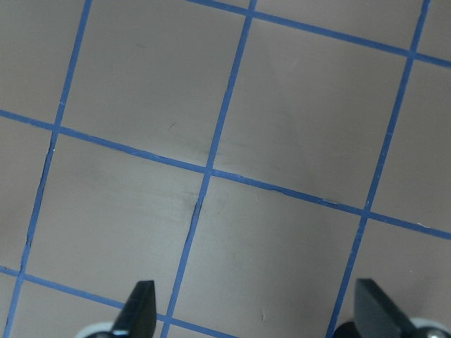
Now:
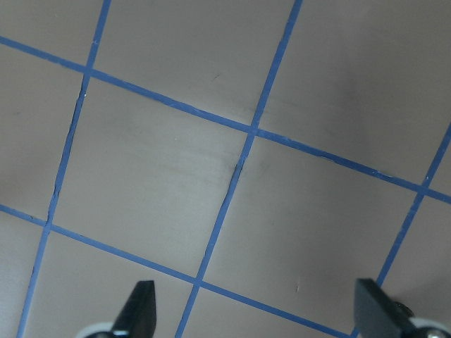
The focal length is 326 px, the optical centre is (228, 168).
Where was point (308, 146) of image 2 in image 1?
[259, 182]
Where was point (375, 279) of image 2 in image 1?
[335, 302]
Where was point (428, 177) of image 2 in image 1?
[368, 202]
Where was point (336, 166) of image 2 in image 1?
[286, 198]
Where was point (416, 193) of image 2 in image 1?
[360, 217]
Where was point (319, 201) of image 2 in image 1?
[274, 231]
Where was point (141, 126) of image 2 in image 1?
[107, 174]
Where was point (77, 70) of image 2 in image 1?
[46, 128]
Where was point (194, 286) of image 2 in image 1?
[164, 324]
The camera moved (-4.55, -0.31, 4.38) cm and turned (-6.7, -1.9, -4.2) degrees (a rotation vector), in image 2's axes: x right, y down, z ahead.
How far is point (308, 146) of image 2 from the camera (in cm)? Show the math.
Same point in image 1: (259, 182)
Lens distortion: small
Without the rotation = (259, 182) rotated by (6.7, 1.9, 4.2) degrees = (270, 146)
Disparity in x = 270 - 308 = -38 px
Pixels from centre = 270 - 228 = 42 px
Depth = (focal length · move right - pixels from centre · move ahead) / disparity = (326 · (-4.55) - 42 · 4.38) / (-38) = (-1483.3 - 183.96) / (-38) = -1667.26 / (-38) = 43.9 cm
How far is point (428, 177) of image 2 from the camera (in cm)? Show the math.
Same point in image 1: (368, 202)
Lens distortion: small
Without the rotation = (368, 202) rotated by (6.7, 1.9, 4.2) degrees = (378, 175)
Disparity in x = 378 - 428 = -50 px
Pixels from centre = 378 - 228 = 150 px
Depth = (focal length · move right - pixels from centre · move ahead) / disparity = (326 · (-4.55) - 150 · 4.38) / (-50) = (-1483.3 - 657) / (-50) = -2140.3 / (-50) = 42.8 cm
